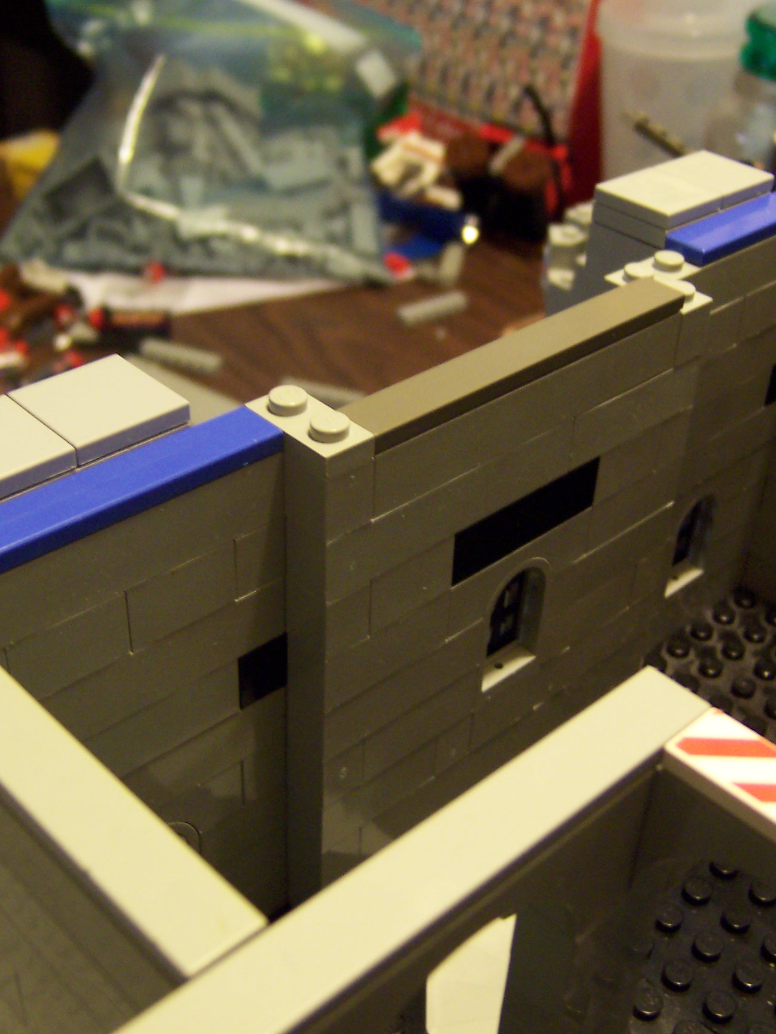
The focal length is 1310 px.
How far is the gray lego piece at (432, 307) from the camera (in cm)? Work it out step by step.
Edges: (398, 318), (467, 297)
Physical span ≈ 4.4 cm
Span in pixels = √((467 - 398)² + (318 - 297)²) = 72 px
Depth = focal length × physical span / span in pixels = 1310 × 4.4 / 72 = 80.1 cm
